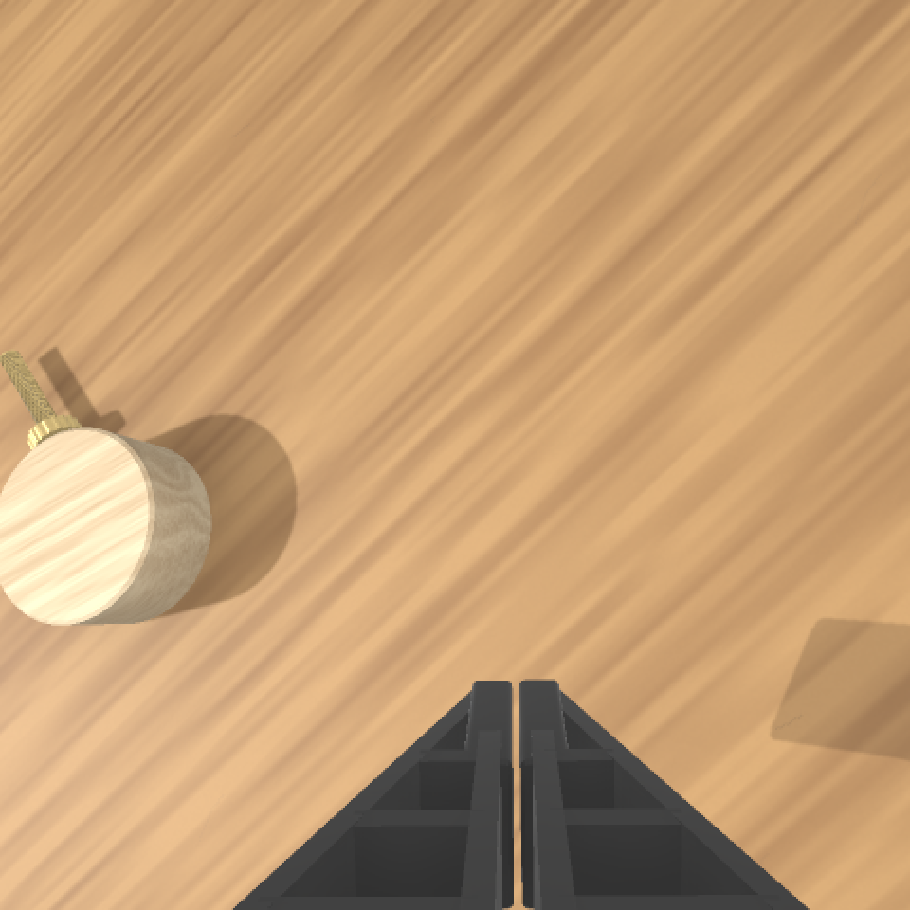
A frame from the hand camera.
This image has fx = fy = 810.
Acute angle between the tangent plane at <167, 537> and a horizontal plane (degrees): 90 degrees
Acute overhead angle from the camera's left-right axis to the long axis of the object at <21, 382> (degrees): 52 degrees
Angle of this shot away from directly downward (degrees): 22 degrees
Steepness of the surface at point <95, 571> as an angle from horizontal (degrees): 0 degrees
